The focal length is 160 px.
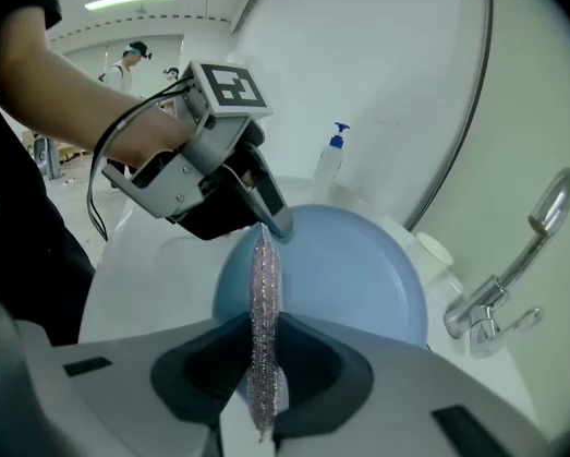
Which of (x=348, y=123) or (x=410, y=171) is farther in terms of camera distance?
(x=348, y=123)

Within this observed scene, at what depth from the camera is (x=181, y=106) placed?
0.423 ft

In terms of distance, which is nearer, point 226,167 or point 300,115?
point 226,167

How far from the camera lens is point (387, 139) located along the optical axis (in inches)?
12.92

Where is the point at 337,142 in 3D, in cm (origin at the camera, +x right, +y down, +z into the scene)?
(12.4, -20.0, 35.5)

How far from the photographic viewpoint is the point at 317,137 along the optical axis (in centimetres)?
54.1

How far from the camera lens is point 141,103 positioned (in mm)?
89

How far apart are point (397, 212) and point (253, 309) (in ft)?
1.39

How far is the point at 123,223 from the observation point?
7.68 inches

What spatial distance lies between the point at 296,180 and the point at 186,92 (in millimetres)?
376

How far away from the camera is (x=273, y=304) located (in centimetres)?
9.8

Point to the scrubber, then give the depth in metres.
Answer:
(263,300), 0.098 metres

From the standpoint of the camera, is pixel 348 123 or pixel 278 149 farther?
pixel 278 149

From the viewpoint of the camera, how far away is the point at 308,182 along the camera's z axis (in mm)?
481

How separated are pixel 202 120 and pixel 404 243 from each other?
0.38 m

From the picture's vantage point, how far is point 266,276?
0.10 m

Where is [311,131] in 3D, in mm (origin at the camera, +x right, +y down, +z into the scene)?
(103, -362, 565)

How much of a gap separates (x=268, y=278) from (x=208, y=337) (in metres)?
0.05
